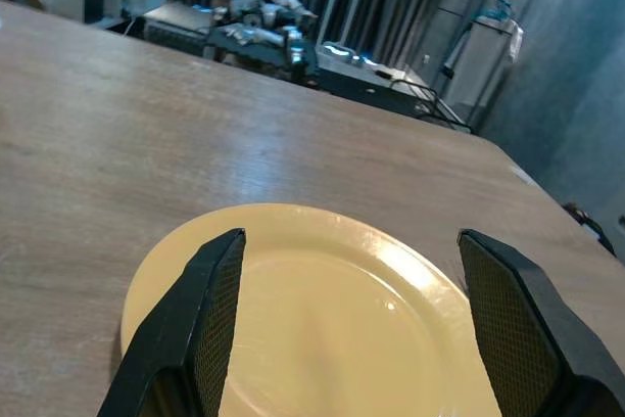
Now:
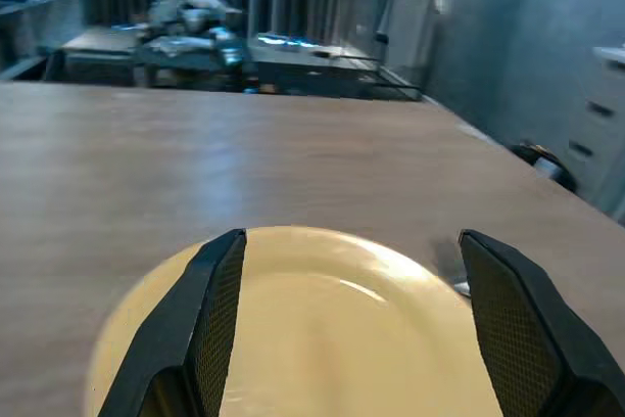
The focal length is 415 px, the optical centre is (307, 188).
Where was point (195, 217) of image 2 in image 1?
[239, 183]
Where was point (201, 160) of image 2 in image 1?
[255, 137]
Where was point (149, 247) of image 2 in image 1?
[193, 199]
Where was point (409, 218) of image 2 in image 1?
[441, 236]
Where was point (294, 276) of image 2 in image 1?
[321, 257]
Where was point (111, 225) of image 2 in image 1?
[163, 171]
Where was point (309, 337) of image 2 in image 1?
[325, 314]
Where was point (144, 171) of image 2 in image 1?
[201, 132]
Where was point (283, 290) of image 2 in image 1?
[308, 267]
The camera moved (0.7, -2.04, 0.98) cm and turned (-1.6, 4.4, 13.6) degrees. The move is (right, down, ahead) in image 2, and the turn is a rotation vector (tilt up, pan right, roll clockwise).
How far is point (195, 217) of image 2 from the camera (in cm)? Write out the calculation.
Match in image 1: (239, 183)
Lens distortion: small
Corrected for the turn = (239, 183) rotated by (1.6, -4.4, -13.6) degrees = (205, 192)
Shift in y = 192 - 217 = -25 px
Pixels from centre = 192 - 188 = 4 px
Depth = (focal length * move down - pixels from centre * move ahead) / shift = (415 * (-2.04) - 4 * 0.98) / (-25) = (-846.6 - 3.92) / (-25) = -850.52 / (-25) = 34.0 cm
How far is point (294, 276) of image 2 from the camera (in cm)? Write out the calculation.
Match in image 1: (321, 257)
Lens distortion: small
Corrected for the turn = (321, 257) rotated by (1.6, -4.4, -13.6) degrees = (304, 244)
Shift in y = 244 - 276 = -32 px
Pixels from centre = 244 - 188 = 56 px
Depth = (focal length * move down - pixels from centre * move ahead) / shift = (415 * (-2.04) - 56 * 0.98) / (-32) = (-846.6 - 54.88) / (-32) = -901.48 / (-32) = 28.2 cm
